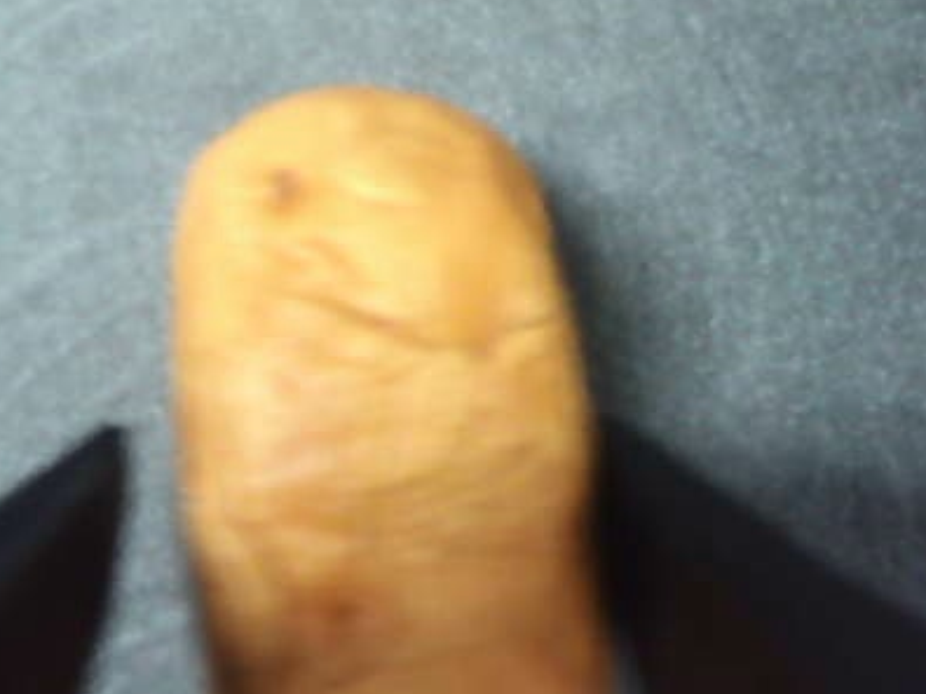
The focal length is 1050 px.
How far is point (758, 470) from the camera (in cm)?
15.2
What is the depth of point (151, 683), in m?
0.150
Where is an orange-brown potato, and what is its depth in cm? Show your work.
Pixel: (387, 423)
Edge pixels: (182, 446), (589, 419)
Span in pixels = √((589 - 182)² + (446 - 419)²) = 408 px
Physical span ≈ 4.3 cm
Depth = focal length × physical span / span in pixels = 1050 × 4.3 / 408 = 11.1 cm
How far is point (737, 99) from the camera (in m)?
0.162
